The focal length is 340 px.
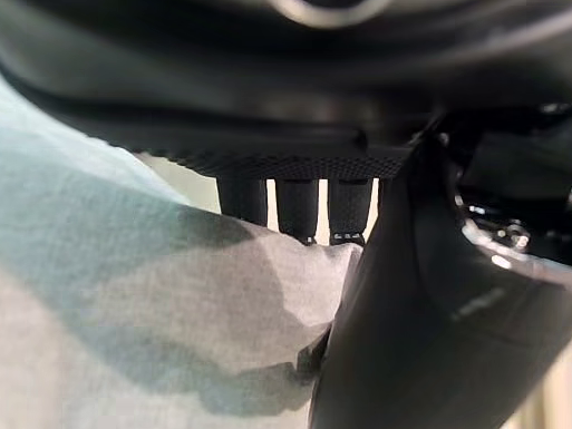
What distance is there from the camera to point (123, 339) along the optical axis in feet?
0.349

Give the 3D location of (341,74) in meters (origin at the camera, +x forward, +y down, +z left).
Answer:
(0.055, -0.023, -0.009)

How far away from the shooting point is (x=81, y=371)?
0.100 meters

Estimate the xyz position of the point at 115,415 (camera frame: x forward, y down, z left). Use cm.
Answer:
(10.0, 5.5, 4.6)

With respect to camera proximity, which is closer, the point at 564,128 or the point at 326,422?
the point at 564,128

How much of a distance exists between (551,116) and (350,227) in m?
0.081

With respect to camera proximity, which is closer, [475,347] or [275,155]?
[475,347]

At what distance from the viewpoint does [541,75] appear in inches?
2.00

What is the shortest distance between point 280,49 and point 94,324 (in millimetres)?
94

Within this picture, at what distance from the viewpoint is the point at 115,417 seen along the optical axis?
9.9 cm

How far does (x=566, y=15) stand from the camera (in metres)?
0.043

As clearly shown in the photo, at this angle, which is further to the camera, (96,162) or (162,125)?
(96,162)

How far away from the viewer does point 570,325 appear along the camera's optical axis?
59 mm

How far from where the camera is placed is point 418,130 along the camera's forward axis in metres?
0.066

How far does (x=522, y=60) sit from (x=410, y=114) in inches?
0.74

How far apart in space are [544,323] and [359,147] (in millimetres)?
50

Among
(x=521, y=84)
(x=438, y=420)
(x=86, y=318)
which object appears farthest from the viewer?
(x=86, y=318)

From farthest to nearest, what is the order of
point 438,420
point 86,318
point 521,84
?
point 86,318, point 438,420, point 521,84

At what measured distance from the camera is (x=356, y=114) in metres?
0.062

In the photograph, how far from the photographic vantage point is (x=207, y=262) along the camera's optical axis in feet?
0.398

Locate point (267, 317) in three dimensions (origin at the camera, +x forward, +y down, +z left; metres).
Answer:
(0.124, 0.037, 0.006)

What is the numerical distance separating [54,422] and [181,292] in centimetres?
4.4
